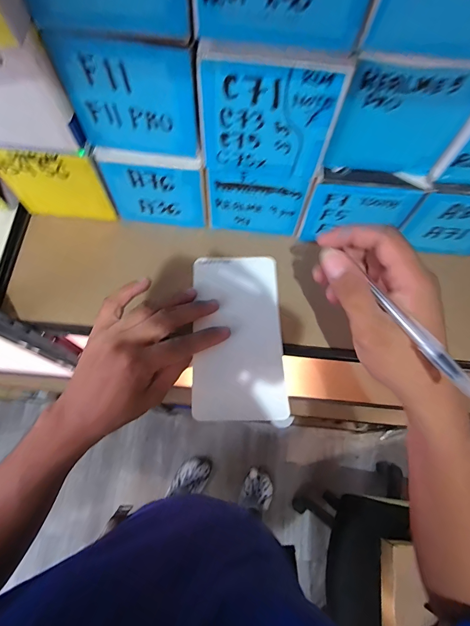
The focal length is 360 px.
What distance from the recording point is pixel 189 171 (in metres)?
0.317

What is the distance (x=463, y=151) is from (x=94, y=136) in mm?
293

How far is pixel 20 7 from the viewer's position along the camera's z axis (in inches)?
7.96

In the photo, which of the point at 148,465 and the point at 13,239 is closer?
the point at 13,239

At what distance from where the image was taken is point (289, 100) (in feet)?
0.784

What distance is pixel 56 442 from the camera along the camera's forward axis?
1.049 ft

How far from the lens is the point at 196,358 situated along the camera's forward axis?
33.7cm

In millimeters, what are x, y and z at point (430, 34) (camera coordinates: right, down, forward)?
(113, -161, 208)

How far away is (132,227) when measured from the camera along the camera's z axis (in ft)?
1.309

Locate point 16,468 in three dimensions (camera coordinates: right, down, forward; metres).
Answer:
(-0.202, 0.143, 0.333)

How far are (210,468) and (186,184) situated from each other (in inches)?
50.05

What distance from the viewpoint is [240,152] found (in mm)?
285

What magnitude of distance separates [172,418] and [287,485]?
0.519 metres

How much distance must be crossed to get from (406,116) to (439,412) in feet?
0.718

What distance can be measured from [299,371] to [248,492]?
82.4 centimetres

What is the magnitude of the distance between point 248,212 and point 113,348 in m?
0.184

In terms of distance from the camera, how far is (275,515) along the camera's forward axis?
136.8 centimetres

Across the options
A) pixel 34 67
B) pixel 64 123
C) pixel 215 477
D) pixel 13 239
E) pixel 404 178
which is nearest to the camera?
pixel 34 67

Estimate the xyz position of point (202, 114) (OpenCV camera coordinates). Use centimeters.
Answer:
(-2.3, -14.2, 25.8)

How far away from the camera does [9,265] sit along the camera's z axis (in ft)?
1.241

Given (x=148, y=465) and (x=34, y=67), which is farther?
(x=148, y=465)

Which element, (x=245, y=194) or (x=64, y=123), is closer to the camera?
(x=64, y=123)

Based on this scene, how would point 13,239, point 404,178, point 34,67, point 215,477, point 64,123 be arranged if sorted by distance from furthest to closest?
point 215,477, point 13,239, point 404,178, point 64,123, point 34,67
